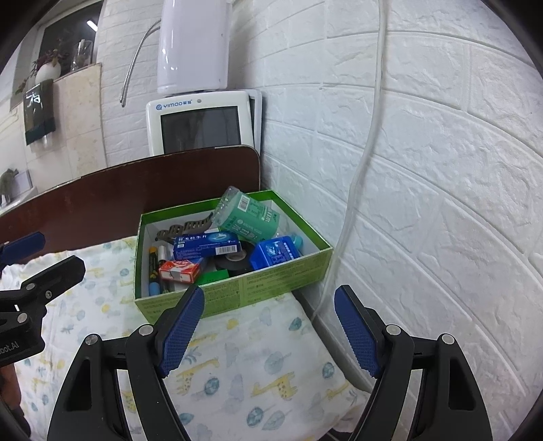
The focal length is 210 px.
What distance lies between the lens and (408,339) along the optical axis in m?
0.06

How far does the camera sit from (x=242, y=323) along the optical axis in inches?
10.34

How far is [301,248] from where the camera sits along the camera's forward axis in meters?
0.38

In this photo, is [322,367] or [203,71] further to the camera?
[203,71]

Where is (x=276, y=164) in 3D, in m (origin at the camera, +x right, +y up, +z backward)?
(0.013, 0.136, -0.407)

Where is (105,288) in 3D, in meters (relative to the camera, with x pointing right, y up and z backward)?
(-0.291, -0.100, -0.276)

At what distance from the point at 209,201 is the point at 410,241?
1.144ft

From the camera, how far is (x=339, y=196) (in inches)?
10.49

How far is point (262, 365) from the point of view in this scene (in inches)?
8.42

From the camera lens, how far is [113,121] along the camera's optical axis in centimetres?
58.0

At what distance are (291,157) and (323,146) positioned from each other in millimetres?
91

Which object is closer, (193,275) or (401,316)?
(401,316)

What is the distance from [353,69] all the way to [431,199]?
17.0 cm

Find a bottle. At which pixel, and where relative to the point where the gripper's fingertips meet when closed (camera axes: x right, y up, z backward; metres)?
[251, 217], offset (-0.028, 0.058, -0.180)

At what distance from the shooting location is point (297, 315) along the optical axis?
0.912 feet

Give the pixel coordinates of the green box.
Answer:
(238,295)

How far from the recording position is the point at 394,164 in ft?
0.58

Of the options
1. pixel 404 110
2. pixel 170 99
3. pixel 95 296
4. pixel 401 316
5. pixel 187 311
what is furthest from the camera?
pixel 170 99

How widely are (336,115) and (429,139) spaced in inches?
5.17
